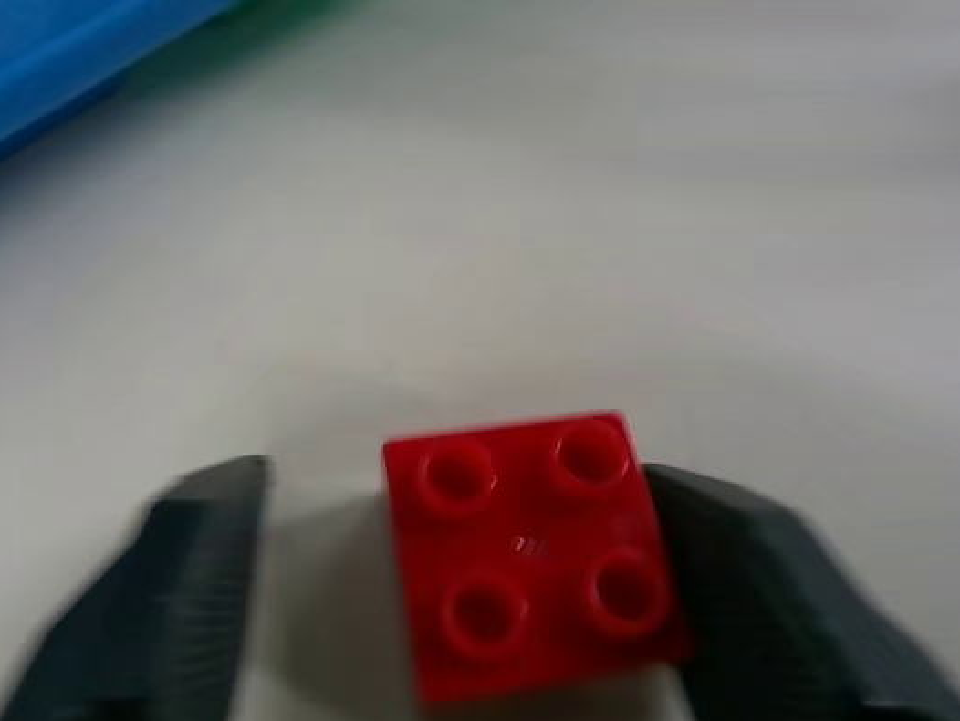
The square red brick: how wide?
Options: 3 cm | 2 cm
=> 3 cm
